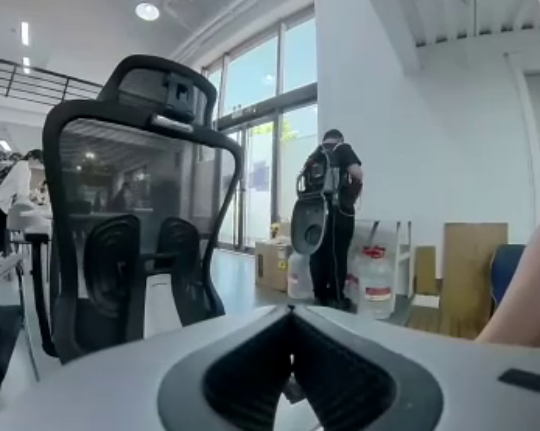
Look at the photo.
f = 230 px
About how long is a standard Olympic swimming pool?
50 metres
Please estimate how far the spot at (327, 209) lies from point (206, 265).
About 1.18 m
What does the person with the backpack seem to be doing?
Standing near boxes and water jugs, facing away
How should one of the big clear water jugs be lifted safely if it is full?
With both hands, bending the knees
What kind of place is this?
A bright indoor workspace with tall windows
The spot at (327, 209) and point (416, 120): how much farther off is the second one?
About 0.39 m
